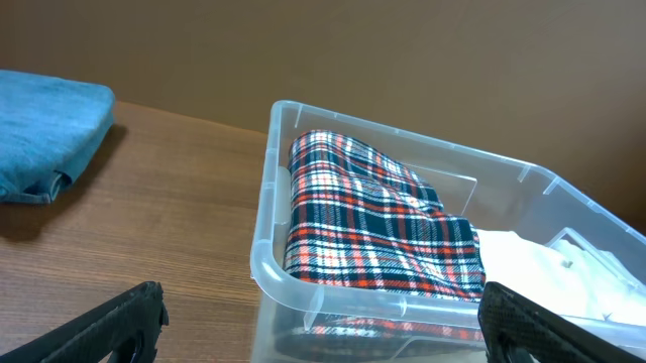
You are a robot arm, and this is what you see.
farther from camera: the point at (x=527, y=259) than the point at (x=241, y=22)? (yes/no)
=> No
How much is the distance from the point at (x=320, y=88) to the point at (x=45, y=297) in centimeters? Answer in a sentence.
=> The point at (x=45, y=297) lies at a distance from the point at (x=320, y=88) of about 45.7 centimeters.
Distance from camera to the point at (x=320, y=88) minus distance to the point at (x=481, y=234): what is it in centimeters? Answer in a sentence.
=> The additional distance from the camera to the point at (x=320, y=88), beyond the point at (x=481, y=234), is 19.0 centimeters.
